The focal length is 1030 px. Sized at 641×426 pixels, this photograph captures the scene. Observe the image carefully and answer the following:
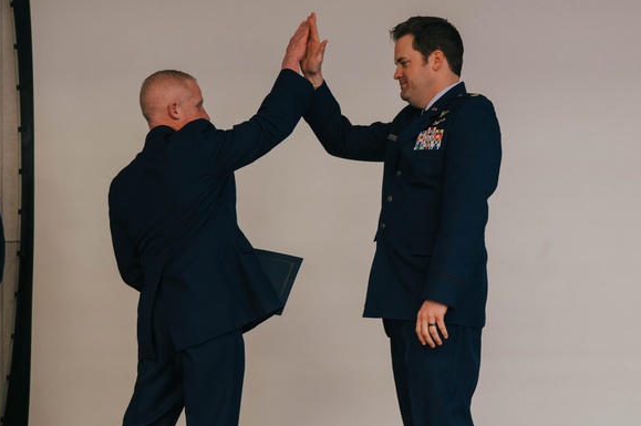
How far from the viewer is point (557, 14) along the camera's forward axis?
4878mm

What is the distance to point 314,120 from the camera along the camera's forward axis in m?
3.48

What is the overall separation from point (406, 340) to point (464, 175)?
53 centimetres

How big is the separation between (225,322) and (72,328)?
1.90 meters

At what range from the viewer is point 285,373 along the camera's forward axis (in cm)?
473

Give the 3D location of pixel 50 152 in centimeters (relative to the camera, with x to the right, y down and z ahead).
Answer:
(-127, -28, 485)

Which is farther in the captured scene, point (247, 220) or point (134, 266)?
point (247, 220)

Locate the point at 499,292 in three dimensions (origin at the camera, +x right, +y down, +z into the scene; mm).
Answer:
(828, 368, 4772)

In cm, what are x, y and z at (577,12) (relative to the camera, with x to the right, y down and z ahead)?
(120, -93, 488)

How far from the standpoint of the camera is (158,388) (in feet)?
10.4

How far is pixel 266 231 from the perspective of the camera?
4787mm

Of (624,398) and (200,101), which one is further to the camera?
(624,398)

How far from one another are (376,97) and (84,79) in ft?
4.50

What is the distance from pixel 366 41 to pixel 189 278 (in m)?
2.09

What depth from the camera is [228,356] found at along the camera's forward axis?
3127 mm

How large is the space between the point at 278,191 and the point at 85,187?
2.97ft

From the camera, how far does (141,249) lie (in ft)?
10.6

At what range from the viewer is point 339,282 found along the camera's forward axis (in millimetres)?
4758

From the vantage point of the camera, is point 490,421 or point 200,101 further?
point 490,421

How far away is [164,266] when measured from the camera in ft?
10.3

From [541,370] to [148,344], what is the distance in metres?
2.23
